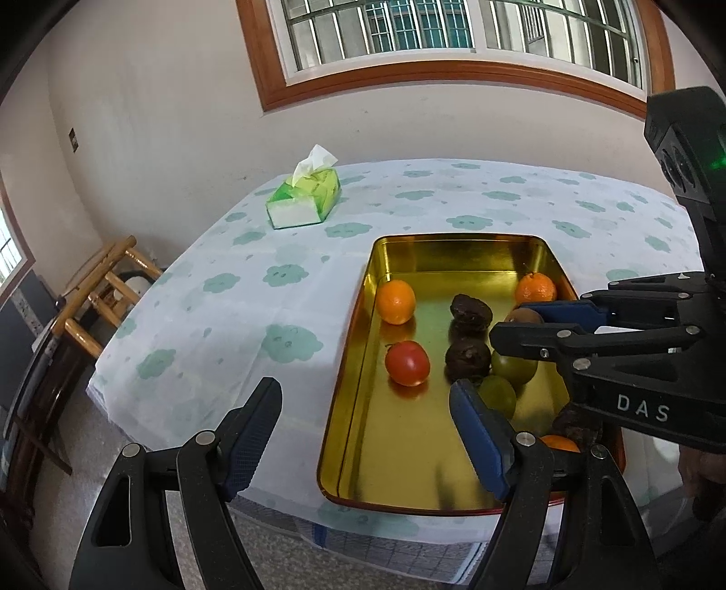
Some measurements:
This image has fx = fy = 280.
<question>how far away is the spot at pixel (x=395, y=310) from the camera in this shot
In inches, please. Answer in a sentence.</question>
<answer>The spot at pixel (x=395, y=310) appears at a camera distance of 9.2 in.</answer>
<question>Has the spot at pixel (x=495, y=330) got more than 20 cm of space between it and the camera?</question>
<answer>No</answer>
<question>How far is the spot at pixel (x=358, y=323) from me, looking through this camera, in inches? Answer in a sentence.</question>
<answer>The distance between the lens and the spot at pixel (x=358, y=323) is 8.0 in.</answer>
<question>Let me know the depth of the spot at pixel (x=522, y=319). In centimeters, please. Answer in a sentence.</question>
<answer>The estimated depth of the spot at pixel (x=522, y=319) from the camera is 13.6 cm.</answer>
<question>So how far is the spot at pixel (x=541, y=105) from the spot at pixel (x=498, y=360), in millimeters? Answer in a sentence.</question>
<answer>Measured point to point, the spot at pixel (x=541, y=105) and the spot at pixel (x=498, y=360) are 853 mm apart.</answer>
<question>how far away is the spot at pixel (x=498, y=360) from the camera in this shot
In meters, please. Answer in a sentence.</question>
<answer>From where the picture was taken, the spot at pixel (x=498, y=360) is about 0.176 m away.</answer>
